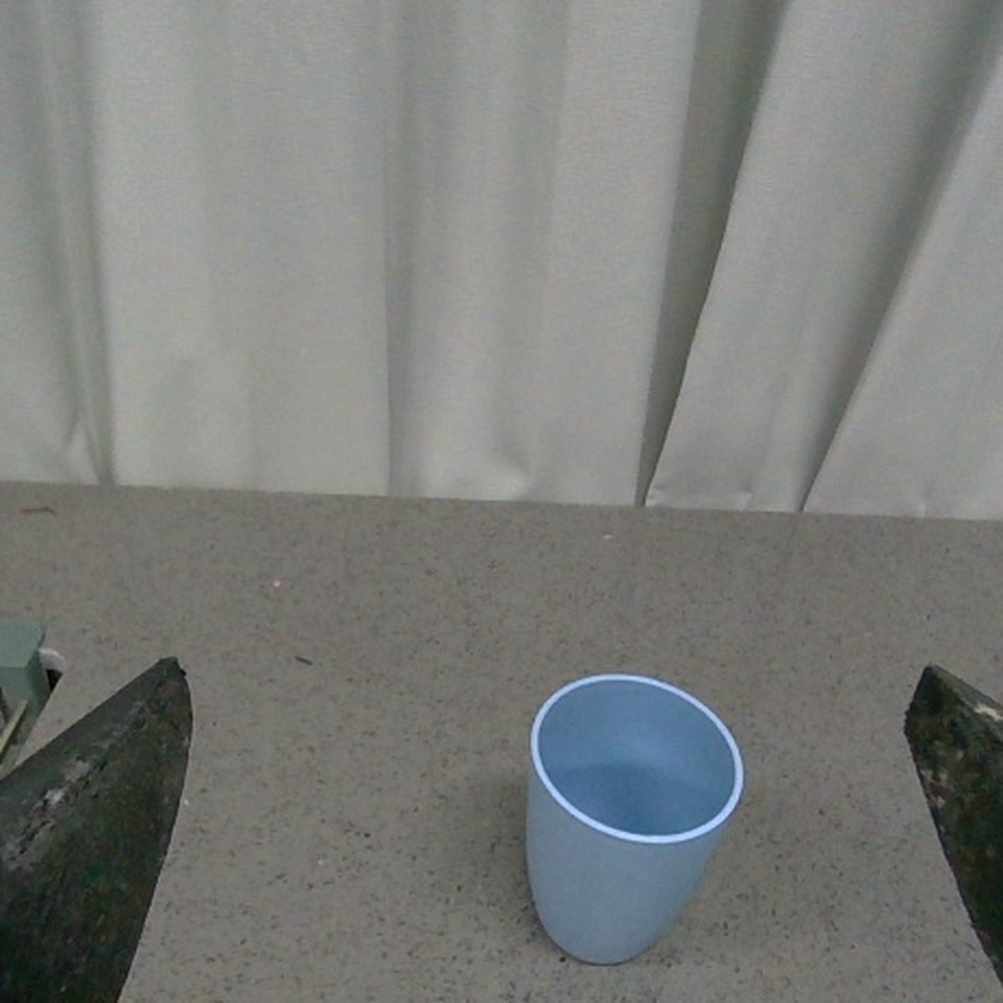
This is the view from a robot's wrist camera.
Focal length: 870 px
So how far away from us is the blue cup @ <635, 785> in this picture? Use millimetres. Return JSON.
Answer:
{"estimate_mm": 374}
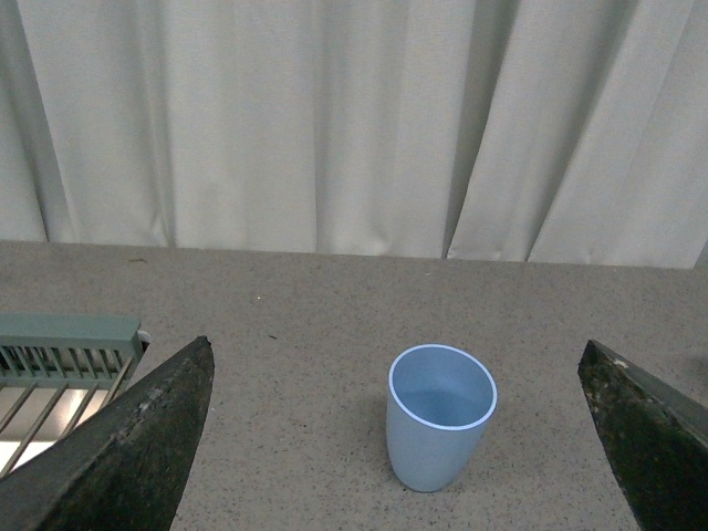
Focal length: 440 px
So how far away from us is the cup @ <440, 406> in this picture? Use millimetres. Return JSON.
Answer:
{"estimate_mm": 376}
